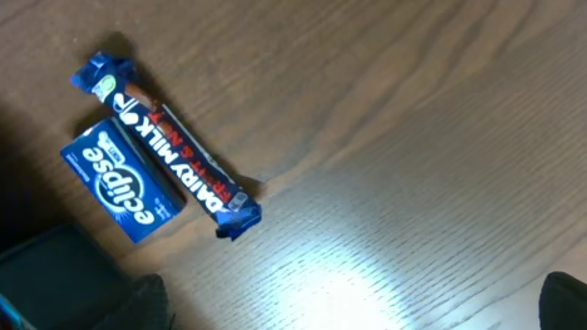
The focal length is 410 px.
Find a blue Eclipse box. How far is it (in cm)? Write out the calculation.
Pixel: (131, 188)
Opposite edges: (84, 132), (161, 224)
Span in the image = √((161 - 84)² + (224 - 132)²) = 120 px
Real span ≈ 7.6 cm
Distance from the camera = focal length · real span / span in the image = 410 · 7.6 / 120 = 26.0 cm
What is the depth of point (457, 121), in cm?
29.2
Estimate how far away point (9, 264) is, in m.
0.225
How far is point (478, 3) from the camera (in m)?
0.279
